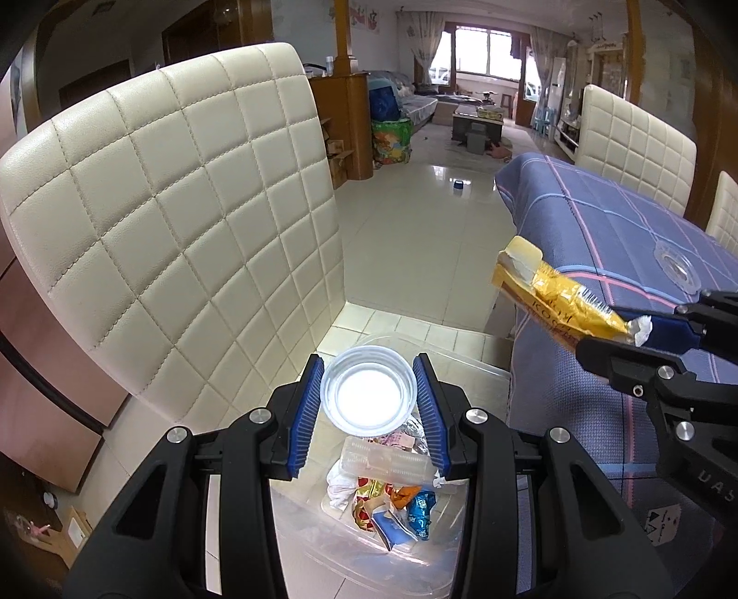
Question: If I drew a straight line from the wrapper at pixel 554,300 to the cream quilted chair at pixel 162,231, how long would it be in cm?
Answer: 28.2cm

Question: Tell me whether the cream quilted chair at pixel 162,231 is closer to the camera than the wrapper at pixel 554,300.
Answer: No

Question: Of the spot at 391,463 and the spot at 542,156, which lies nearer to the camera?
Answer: The spot at 391,463

